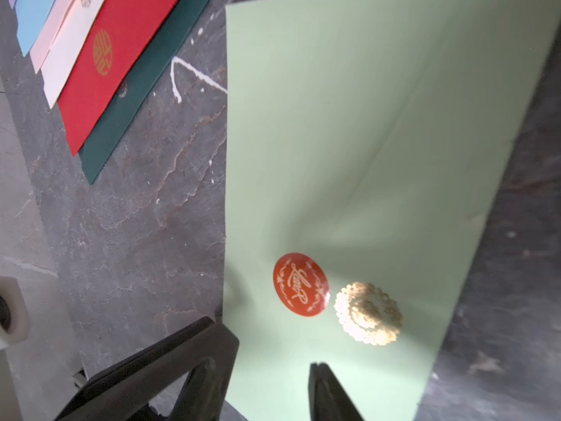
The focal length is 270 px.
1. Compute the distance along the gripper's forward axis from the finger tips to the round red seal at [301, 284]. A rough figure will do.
approx. 4 centimetres
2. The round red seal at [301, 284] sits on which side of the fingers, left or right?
right
